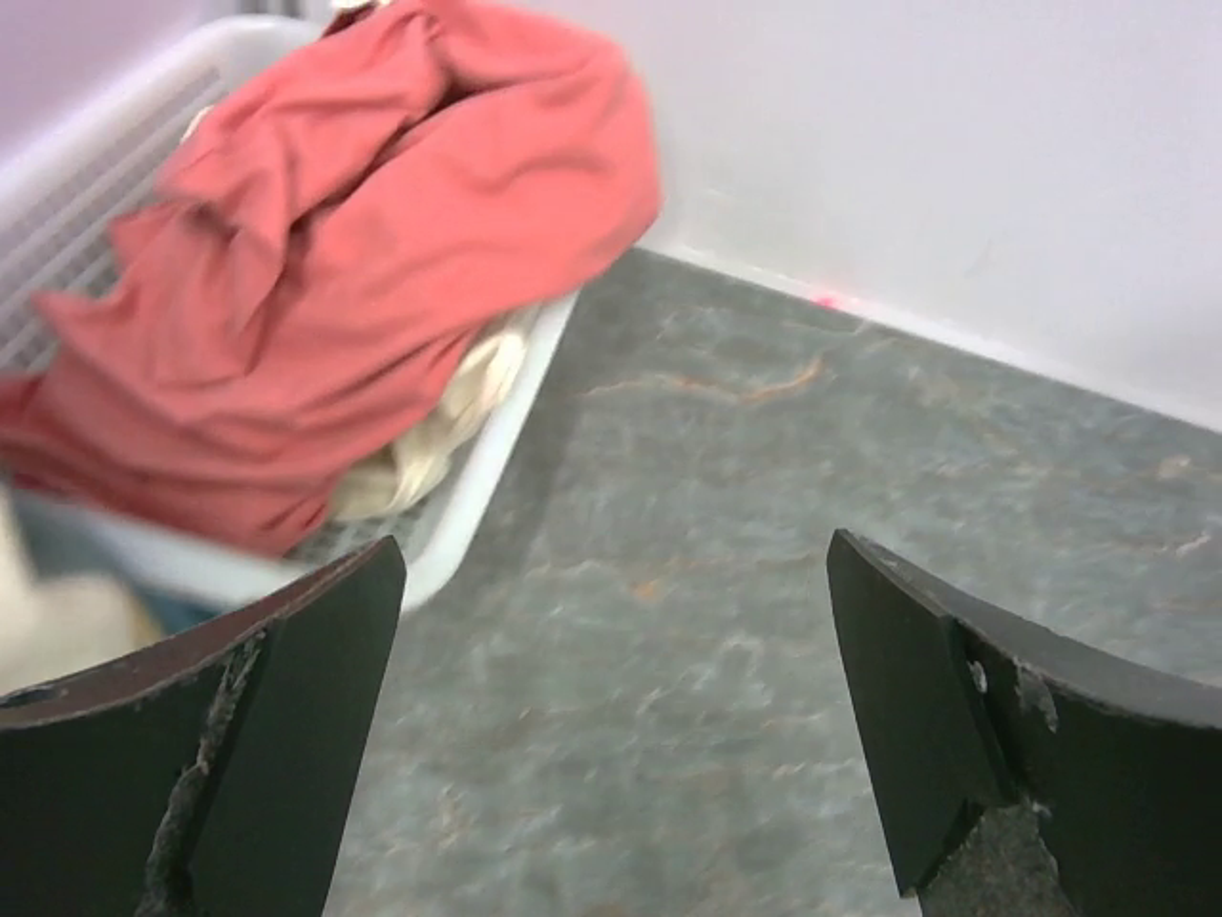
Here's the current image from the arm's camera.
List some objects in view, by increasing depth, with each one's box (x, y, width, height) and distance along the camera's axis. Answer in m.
- beige cloth: [0, 489, 162, 206], 0.191 m
- red cloth: [0, 0, 659, 554], 0.316 m
- white plastic basket: [0, 17, 577, 592], 0.353 m
- beige cloth: [328, 313, 201, 209], 0.363 m

